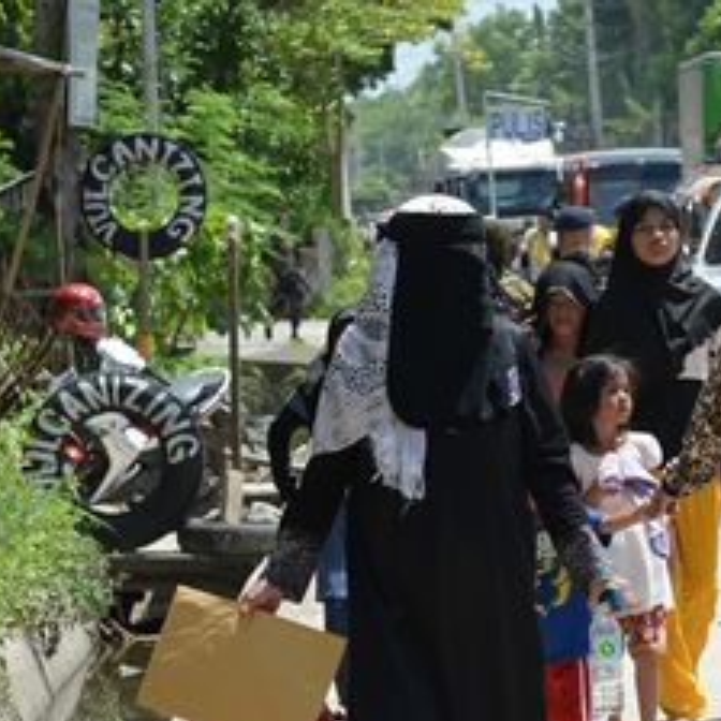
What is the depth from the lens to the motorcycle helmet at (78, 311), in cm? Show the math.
Edge pixels: (78, 281), (78, 340)
Real span parallel to the image plane: about 30.1 cm
Apparent span = 340 - 281 = 59 px
Focal length: about 3830 px
Distance from the camera = focal length * real span / apparent span = 3830 * 30.1 / 59 = 1953.9 cm
